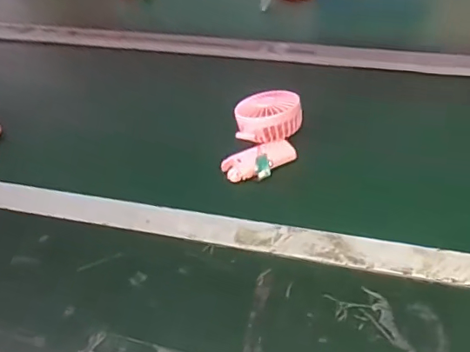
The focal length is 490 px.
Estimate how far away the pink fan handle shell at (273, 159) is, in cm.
61.8
